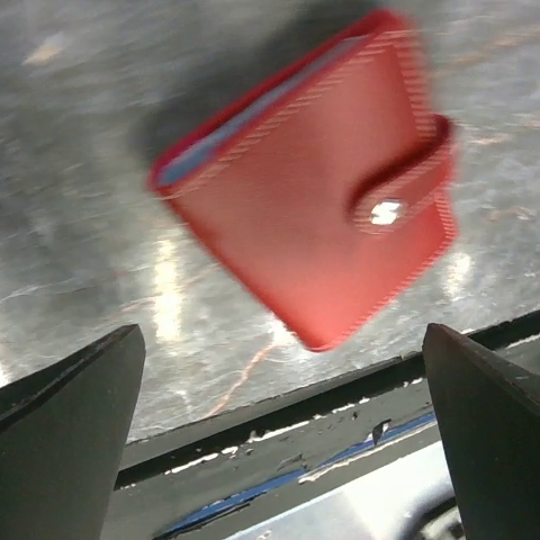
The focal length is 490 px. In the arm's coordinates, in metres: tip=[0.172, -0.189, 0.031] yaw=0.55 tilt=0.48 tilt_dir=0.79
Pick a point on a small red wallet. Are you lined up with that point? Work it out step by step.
Small red wallet: pixel (303, 182)
Spot straight below the gripper: (260, 297)
Offset right in the picture ≈ 0.013 m
Offset up in the picture ≈ 0.042 m
Picture right, in the arm's axes = (cos(yaw), sin(yaw)) = (cos(0.55), sin(0.55)) = (0.853, 0.523)
Picture up, in the arm's axes = (-sin(yaw), cos(yaw)) = (-0.523, 0.853)
Move = offset right × picture right + offset up × picture up = 0.013 × (0.853, 0.523) + 0.042 × (-0.523, 0.853) = (-0.011, 0.043) m
Target = tip + move = (0.172, -0.189) + (-0.011, 0.043) = (0.161, -0.146) m
Length of the move = √((-0.011)² + 0.043²) = 0.044 m
Lined up (within 0.02 m)? 0.044 ≥ 0.02, so no
